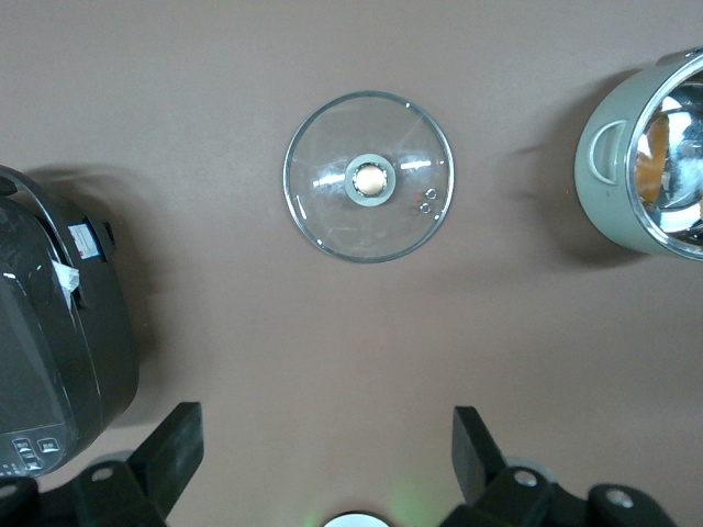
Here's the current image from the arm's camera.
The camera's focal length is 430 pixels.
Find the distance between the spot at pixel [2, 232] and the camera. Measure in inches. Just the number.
18.3

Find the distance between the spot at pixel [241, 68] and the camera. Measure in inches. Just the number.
22.9

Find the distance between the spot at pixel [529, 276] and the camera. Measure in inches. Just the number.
25.0

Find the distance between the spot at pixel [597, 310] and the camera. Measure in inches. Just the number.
25.3

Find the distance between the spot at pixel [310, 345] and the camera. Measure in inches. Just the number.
26.0

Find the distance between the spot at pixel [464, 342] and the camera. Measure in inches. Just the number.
25.8

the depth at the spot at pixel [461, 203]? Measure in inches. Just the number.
24.2

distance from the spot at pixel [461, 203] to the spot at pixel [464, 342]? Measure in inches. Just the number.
8.3

